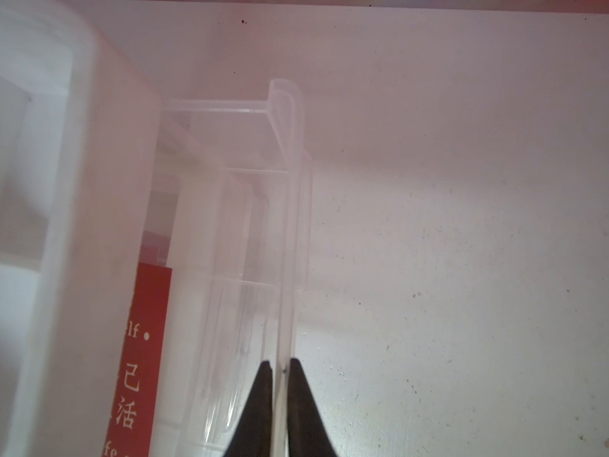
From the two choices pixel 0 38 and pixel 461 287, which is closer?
pixel 0 38

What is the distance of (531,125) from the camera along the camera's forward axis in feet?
0.933

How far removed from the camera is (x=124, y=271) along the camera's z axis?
0.293 feet

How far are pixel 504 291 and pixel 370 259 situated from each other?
0.415ft

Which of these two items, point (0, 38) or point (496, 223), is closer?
point (0, 38)

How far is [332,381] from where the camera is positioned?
0.266 meters

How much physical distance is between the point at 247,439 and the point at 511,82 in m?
0.378

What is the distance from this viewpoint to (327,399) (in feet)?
0.867

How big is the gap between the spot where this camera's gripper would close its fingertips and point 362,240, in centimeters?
20.1

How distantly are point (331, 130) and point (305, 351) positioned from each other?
23.0cm

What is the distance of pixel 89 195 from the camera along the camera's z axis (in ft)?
0.244

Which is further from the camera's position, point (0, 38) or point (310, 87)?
point (310, 87)

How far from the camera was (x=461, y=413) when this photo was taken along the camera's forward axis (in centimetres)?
25.6

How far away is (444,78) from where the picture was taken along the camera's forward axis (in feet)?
0.976

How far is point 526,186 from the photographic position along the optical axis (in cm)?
27.7

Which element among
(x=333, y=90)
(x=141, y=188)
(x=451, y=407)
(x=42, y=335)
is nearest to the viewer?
(x=42, y=335)

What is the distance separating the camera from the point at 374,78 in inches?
11.93

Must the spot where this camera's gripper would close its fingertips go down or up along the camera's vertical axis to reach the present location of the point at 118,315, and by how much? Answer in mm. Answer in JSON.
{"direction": "up", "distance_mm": 20}

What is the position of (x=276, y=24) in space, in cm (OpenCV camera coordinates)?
(-3.8, -24.2, 32.2)

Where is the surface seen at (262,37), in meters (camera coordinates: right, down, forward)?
(-0.056, -0.226, 0.321)

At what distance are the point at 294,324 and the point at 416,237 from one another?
6.03 inches

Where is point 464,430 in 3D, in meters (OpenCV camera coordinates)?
(0.147, 0.176, 0.254)

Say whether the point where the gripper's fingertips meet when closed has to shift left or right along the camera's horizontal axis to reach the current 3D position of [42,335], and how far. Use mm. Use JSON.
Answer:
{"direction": "left", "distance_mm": 69}

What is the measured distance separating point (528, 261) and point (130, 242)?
33.2 centimetres

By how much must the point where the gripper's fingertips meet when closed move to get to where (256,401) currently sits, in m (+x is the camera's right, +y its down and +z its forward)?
(-0.006, -0.005, -0.023)

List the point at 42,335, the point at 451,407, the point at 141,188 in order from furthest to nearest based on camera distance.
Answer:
the point at 451,407 → the point at 141,188 → the point at 42,335

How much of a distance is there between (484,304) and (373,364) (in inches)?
4.73
